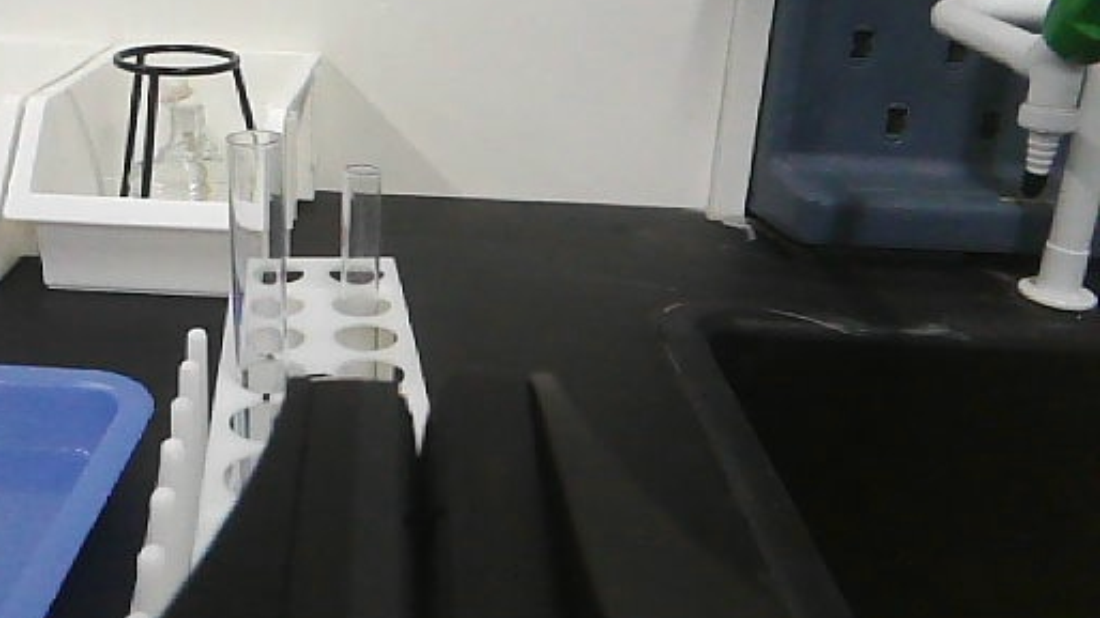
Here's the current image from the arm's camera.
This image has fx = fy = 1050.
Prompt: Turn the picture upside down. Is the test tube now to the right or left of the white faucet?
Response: Right.

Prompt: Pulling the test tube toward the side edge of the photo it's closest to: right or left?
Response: Left.

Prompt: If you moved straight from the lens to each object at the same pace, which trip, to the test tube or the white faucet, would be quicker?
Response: The test tube.

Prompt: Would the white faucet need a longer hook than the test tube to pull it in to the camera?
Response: Yes.

